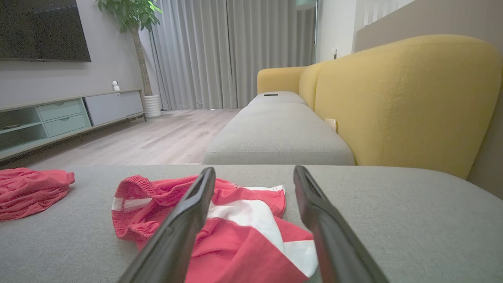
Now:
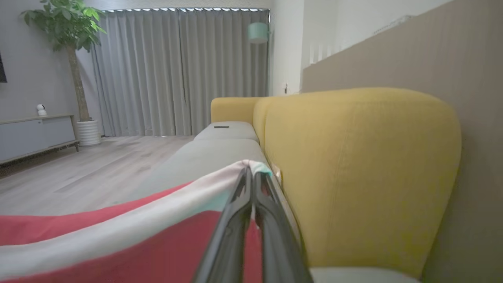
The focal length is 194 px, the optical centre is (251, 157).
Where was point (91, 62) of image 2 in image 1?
[149, 42]
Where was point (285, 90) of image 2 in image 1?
[334, 56]
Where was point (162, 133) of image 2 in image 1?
[211, 107]
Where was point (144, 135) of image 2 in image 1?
[195, 108]
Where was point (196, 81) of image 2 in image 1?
[242, 55]
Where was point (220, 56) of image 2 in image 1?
[266, 26]
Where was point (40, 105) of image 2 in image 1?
[114, 81]
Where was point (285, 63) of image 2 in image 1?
[335, 28]
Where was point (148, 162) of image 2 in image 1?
[205, 128]
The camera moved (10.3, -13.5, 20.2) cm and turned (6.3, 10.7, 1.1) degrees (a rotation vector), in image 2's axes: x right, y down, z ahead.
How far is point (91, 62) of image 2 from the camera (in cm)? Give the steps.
Match in image 1: (149, 42)
Lens distortion: too large to triangulate
Estimated depth ≈ 314.8 cm
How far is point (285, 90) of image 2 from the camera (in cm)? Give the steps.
Match in image 1: (334, 56)
Lens distortion: small
Corrected for the turn = (334, 56) rotated by (-6.3, -10.7, -1.1) degrees = (290, 85)
Parallax in x = 290 − 285 = 5 px, too small to triangulate
Estimated depth ≈ 218.0 cm
